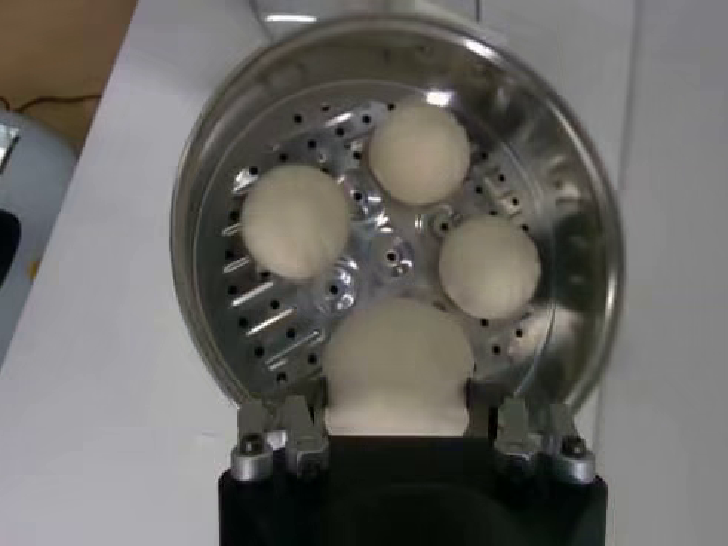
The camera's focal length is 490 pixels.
- please estimate depth for the spot at pixel x=51, y=54
- 1178 mm
- Estimate the camera's range to the spot at pixel x=712, y=444.
- 523 mm
- The spot at pixel x=561, y=109: more than 160 mm from the lens or not?
- Yes
- What's the camera's distance to the spot at pixel x=6, y=462?
- 410 mm
- Check which of the spot at pixel x=452, y=94 and the spot at pixel x=12, y=385 is farther from the camera.
- The spot at pixel x=12, y=385
